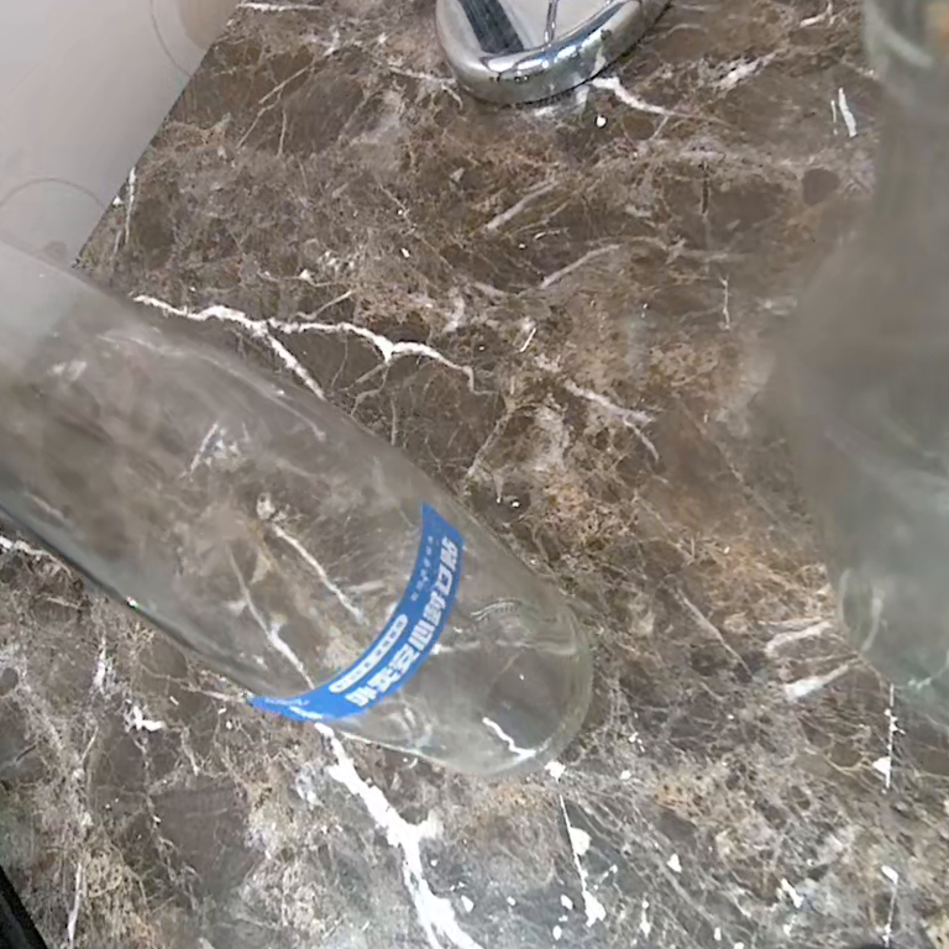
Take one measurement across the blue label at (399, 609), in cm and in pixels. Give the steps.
Real size ≈ 5.6 cm
Edges: (305, 719), (462, 537)
Size in pixels = √((462 − 305)² + (719 − 537)²) = 240 px
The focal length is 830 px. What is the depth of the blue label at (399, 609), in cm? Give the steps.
Depth = focal length × real size / size in pixels = 830 × 5.6 / 240 = 19.4 cm
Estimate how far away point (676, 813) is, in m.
0.303
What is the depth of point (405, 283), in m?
0.452
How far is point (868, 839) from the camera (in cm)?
27.4
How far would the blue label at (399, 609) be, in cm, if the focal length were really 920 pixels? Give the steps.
Depth = focal length × real size / size in pixels = 920 × 5.6 / 240 = 21.5 cm
